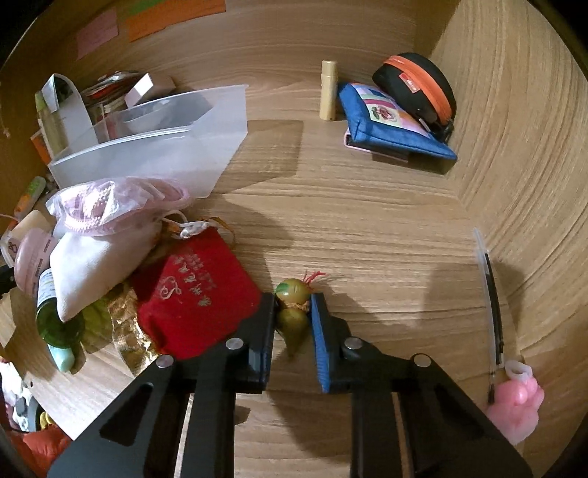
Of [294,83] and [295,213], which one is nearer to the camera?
[295,213]

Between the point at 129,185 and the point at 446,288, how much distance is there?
206 millimetres

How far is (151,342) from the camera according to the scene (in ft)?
0.307

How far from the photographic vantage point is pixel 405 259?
0.490 feet

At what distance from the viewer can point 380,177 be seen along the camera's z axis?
21.7 cm

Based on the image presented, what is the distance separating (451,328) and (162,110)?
1.385ft

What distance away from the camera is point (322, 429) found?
8.3 centimetres

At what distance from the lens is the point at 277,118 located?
1.098 feet

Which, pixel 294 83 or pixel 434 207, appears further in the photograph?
pixel 294 83

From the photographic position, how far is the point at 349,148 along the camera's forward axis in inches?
10.19

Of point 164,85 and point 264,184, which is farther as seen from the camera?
point 164,85

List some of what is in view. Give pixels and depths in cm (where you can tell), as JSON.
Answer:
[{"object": "translucent plastic bin", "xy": [157, 147], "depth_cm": 15.6}, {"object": "red embroidered pouch", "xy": [194, 298], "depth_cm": 11.1}, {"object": "white cloth bag", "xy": [99, 265], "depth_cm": 9.2}, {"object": "pen", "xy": [494, 303]}, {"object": "small green gourd charm", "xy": [293, 309], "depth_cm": 10.9}]

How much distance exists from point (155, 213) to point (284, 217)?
9.8 cm

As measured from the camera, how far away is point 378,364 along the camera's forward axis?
0.063 metres

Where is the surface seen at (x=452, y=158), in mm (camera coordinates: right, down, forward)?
(182, -96, 194)

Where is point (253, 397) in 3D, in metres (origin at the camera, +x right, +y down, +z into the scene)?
(-0.019, 0.077, 0.094)

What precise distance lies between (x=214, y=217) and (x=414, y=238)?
164mm

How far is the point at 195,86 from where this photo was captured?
32.0 centimetres
